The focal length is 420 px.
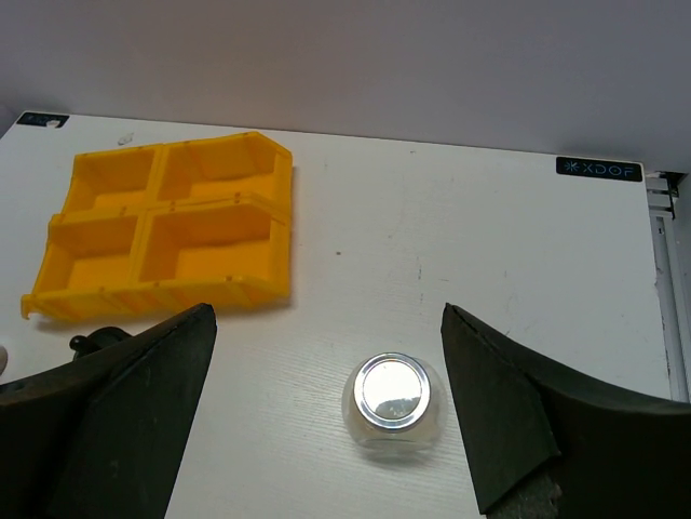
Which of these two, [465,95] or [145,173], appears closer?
[465,95]

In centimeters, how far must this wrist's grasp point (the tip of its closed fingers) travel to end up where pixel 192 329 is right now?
4.6

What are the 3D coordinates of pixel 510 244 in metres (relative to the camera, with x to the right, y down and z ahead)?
(0.213, -0.027, 0.548)

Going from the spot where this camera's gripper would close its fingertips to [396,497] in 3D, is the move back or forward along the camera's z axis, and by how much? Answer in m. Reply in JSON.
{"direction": "forward", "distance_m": 0.270}

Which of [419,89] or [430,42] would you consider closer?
[430,42]

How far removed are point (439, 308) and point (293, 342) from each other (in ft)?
0.604

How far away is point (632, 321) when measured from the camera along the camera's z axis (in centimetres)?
47.7

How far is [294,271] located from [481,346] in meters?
0.475

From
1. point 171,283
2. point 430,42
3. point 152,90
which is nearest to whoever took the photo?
point 171,283

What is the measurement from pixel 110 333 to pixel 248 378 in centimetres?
15.9

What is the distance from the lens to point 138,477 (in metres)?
0.095

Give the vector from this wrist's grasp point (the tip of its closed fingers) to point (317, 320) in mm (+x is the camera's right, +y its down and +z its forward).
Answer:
(-29, 52, 380)

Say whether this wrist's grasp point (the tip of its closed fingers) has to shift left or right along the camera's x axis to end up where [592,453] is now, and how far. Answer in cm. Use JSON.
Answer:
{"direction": "right", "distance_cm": 4.1}

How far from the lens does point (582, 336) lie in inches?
18.73

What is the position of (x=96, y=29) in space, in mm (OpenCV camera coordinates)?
(-374, -354, 627)

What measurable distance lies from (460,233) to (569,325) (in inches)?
6.88

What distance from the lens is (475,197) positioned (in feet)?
1.942

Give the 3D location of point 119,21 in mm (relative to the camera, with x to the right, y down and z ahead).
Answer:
(-328, -354, 604)

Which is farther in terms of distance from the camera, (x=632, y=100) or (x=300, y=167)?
(x=300, y=167)

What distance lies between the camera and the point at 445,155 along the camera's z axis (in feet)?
2.093

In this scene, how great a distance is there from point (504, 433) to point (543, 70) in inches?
21.59

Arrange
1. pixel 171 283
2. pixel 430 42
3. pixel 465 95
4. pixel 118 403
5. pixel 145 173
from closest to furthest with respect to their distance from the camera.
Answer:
pixel 118 403
pixel 171 283
pixel 430 42
pixel 465 95
pixel 145 173

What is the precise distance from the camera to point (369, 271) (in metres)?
0.555

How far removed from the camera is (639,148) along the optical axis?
572 millimetres

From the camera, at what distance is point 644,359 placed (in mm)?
455

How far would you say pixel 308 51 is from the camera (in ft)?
1.880

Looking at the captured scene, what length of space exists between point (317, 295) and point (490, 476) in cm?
45.4
